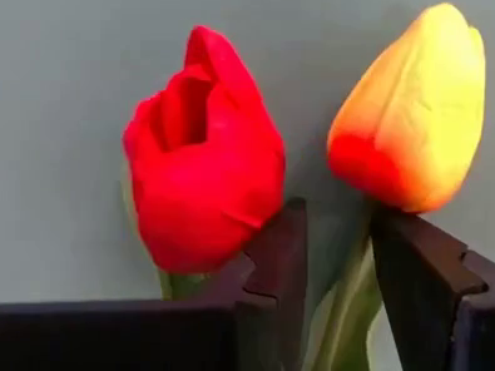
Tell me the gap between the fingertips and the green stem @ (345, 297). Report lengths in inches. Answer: 0.9
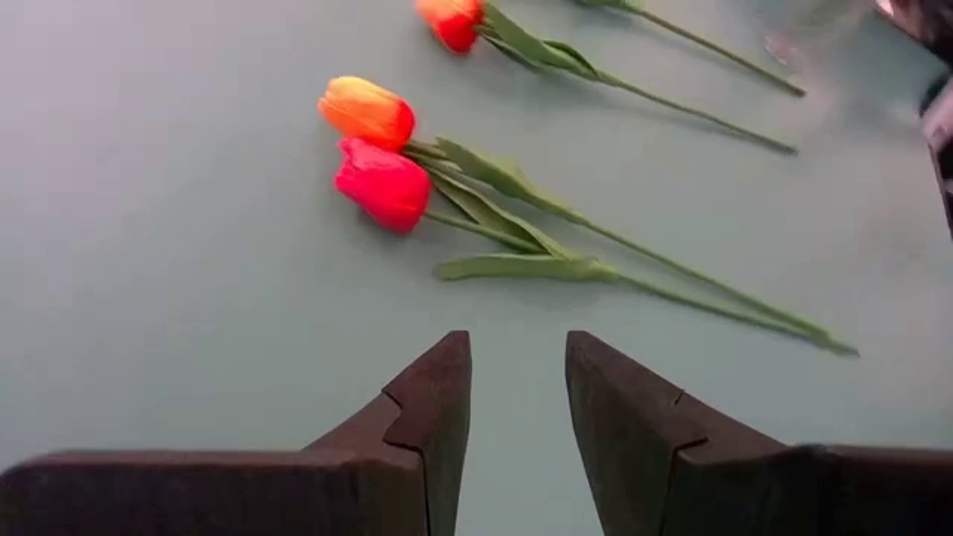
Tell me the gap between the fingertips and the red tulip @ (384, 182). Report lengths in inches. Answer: 5.1
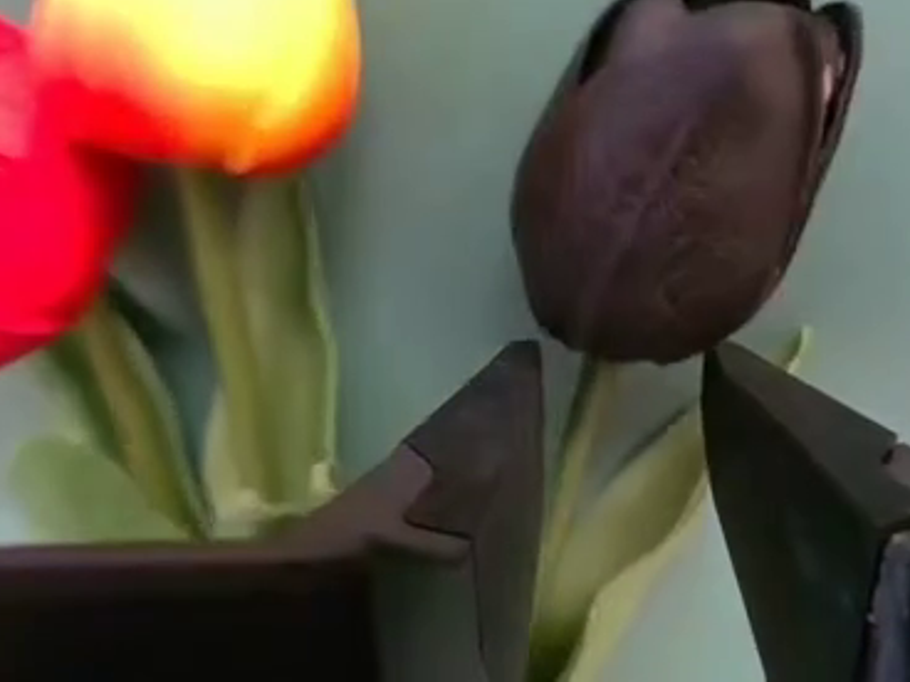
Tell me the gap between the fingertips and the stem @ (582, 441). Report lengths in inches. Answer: 0.6
